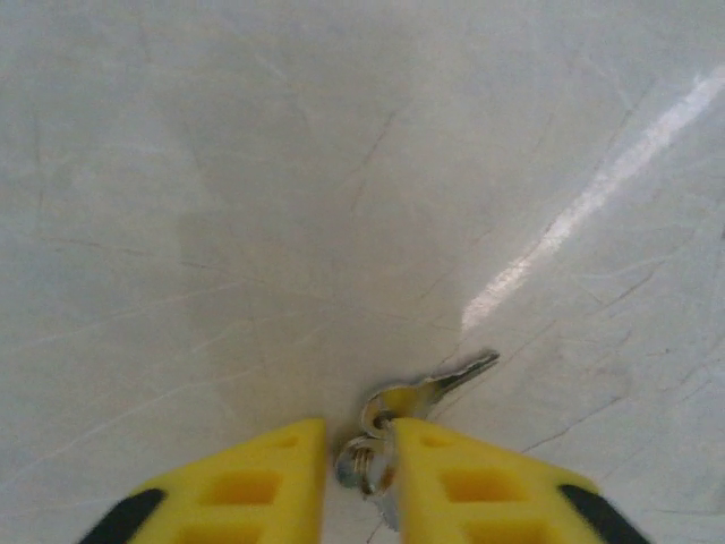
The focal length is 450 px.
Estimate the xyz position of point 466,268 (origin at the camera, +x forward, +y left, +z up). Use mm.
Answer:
(82, -20, 1)

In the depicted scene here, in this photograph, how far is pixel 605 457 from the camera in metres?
0.103

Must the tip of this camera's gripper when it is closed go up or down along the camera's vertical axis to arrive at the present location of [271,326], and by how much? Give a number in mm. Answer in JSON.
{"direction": "up", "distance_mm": 25}

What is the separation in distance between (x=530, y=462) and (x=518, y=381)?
0.024 metres

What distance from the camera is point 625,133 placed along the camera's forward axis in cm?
7.5

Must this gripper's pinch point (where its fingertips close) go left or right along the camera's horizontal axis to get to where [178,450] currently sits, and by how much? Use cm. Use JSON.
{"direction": "left", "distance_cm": 3.8}

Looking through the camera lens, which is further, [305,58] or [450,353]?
[450,353]

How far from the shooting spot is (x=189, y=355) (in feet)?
0.275

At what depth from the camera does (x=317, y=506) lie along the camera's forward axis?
7.2 cm

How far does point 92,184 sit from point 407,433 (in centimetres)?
6.8

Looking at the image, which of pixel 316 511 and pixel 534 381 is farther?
pixel 534 381

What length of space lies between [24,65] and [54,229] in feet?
0.081

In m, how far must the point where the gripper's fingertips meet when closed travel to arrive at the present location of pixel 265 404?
0.021

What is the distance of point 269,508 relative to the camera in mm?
60

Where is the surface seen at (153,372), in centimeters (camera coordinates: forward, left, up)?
(8.5, 3.9, -1.9)

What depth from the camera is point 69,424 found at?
0.087 meters

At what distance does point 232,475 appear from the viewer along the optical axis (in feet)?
0.233

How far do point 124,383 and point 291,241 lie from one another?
4.4cm

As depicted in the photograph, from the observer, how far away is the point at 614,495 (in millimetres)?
108

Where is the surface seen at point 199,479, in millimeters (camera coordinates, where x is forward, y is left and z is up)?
(67, 24, -31)

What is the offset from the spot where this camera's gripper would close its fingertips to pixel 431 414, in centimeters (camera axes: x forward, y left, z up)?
(0.1, -1.5, 0.5)

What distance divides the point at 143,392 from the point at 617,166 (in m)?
0.097

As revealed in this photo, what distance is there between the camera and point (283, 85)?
6.8 cm

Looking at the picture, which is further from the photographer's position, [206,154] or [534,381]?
[534,381]
